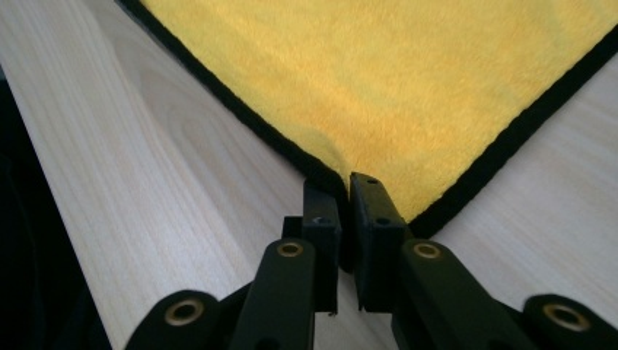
Tell me if pixel column 279, row 38 is beyond 4.4 inches from the camera. Write 1 for yes and 0 for no. 1
Tell me if pixel column 614, row 133 is beyond 8 inches from the camera. Write 1 for yes and 0 for no. 0
Tell me if pixel column 200, row 165 is beyond 4 inches from the camera. Write 1 for yes and 0 for no. 1
Tell me if pixel column 303, row 220 is beyond 7 inches from the camera. Write 1 for yes and 0 for no. 0
Tell me if pixel column 228, row 110 is beyond 3 inches from the camera. Write 1 for yes and 0 for no. 1
Tell me if pixel column 420, row 95 is beyond 4 inches from the camera. Write 1 for yes and 0 for no. 1
